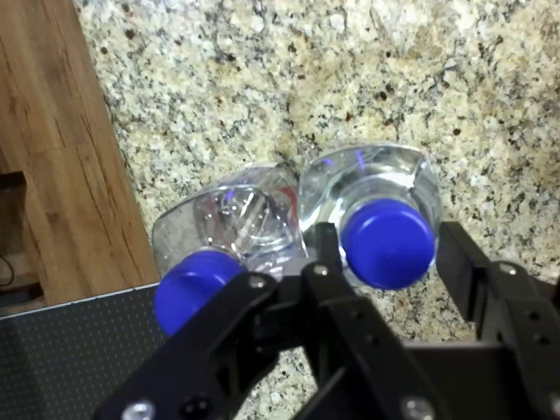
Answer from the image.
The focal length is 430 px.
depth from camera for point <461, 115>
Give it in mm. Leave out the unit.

297

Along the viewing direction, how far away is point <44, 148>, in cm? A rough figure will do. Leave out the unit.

122

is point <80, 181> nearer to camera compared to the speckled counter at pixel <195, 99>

Nope

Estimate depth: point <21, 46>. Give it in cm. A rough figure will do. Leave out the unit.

117

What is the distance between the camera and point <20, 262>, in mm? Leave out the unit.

1298

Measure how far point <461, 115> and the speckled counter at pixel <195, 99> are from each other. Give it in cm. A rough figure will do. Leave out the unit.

19

